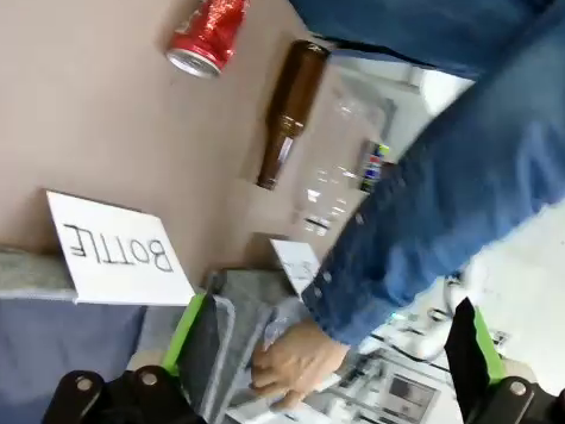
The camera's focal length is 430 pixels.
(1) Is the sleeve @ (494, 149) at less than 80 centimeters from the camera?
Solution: yes
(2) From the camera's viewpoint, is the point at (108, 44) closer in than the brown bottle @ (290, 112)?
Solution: yes
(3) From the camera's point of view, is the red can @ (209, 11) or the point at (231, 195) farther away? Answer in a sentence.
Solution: Of the point at (231, 195) and the red can @ (209, 11), the more distant from the viewpoint is the point at (231, 195).
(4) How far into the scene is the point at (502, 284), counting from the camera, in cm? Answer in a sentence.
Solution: The z-distance from the camera to the point at (502, 284) is 319 centimeters.
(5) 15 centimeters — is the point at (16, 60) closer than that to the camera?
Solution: no
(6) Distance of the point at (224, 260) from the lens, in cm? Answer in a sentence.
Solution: Looking through the camera, the point at (224, 260) is about 57 centimeters away.
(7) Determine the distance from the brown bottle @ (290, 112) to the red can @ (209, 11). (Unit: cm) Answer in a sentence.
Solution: The distance from the brown bottle @ (290, 112) to the red can @ (209, 11) is 20 centimeters.
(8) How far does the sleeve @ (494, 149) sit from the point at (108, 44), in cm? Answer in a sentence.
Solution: The Euclidean distance from the point at (108, 44) to the sleeve @ (494, 149) measures 33 centimeters.
